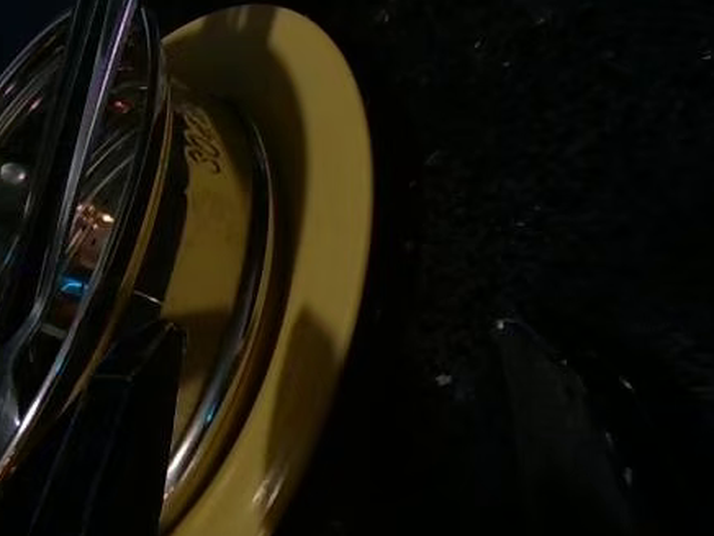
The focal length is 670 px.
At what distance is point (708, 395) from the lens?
93 millimetres

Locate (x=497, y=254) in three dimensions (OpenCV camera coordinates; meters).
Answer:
(0.026, -0.002, 0.125)

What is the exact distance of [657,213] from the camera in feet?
0.36

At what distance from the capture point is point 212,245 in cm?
14.5

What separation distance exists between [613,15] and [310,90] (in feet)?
0.23

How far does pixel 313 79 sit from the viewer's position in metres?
0.17

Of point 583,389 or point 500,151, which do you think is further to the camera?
point 500,151

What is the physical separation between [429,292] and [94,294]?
0.06 metres

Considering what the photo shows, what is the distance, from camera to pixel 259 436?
13.0 centimetres

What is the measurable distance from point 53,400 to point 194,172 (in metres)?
0.06

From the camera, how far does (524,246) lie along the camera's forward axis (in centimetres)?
12.2

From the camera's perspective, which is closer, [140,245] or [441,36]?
[140,245]

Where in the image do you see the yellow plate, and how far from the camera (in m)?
(310,272), 0.139 m

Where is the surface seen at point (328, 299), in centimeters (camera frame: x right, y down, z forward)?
(-0.6, 0.6, 13.3)

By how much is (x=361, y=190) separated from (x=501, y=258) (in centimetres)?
3.3

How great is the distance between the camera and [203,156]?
0.16 metres

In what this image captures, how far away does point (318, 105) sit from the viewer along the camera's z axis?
0.524ft

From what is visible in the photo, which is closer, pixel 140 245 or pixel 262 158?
pixel 140 245
